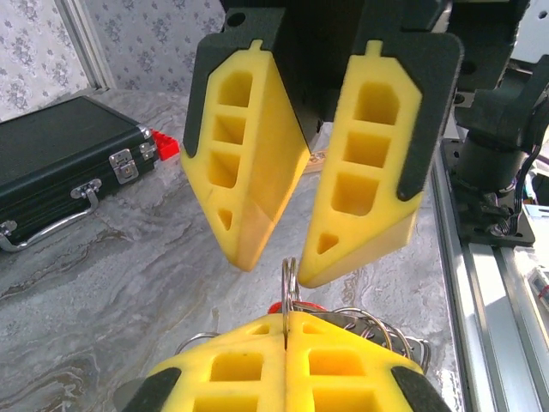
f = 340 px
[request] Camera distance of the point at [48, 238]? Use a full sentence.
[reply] The distance between the camera and the point at [48, 238] comes out to 38.1 cm.
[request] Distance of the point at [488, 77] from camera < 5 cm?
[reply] No.
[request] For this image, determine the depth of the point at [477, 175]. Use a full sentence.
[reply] The range from the camera to the point at [477, 175] is 37.1 cm.
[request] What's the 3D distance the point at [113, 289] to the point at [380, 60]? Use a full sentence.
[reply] The estimated distance from the point at [380, 60] to the point at [113, 289] is 32.3 cm.
